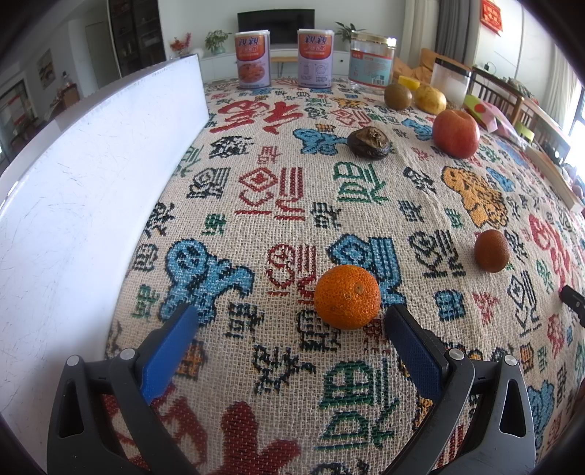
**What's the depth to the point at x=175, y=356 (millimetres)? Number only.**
76

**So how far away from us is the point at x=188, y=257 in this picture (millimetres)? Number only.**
133

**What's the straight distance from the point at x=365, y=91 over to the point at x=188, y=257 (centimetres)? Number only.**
41.9

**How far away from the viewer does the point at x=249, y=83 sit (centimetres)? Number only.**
33.8

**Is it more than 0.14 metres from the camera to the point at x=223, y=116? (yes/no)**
yes

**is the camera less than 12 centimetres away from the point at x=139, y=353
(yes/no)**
yes

